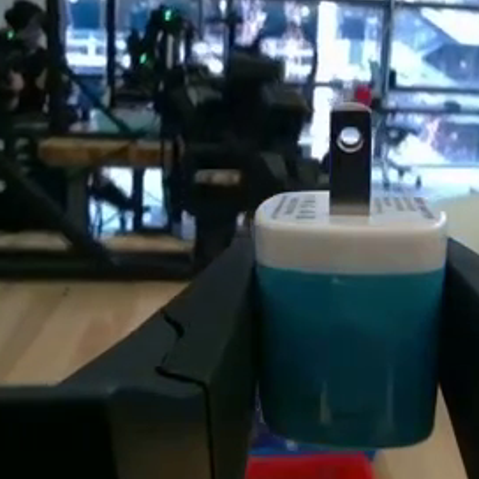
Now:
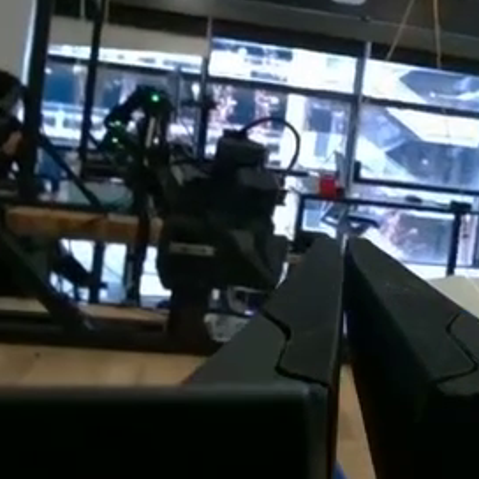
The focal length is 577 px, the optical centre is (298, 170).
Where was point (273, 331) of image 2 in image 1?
on the gripper
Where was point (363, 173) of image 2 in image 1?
[399, 81]
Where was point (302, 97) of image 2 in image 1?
[333, 6]
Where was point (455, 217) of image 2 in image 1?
out of view
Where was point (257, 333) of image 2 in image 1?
on the gripper
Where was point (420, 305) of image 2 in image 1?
on the gripper
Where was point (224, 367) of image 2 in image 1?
on the gripper
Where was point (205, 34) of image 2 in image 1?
out of view
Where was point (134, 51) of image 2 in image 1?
out of view
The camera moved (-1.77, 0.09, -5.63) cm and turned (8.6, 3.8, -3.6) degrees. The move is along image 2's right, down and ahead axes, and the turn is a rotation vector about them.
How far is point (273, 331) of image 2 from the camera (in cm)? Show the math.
Same point in image 1: it moves with the camera, so can't triangulate
Estimated depth ≈ 7.0 cm
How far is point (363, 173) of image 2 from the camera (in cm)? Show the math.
Same point in image 1: (399, 81)
Lens distortion: small
Without the rotation = (399, 81) rotated by (-8.6, -3.8, 3.6) degrees = (362, 174)
Parallax in x = 362 - 363 = -1 px, too small to triangulate
Estimated depth ≈ 459.7 cm
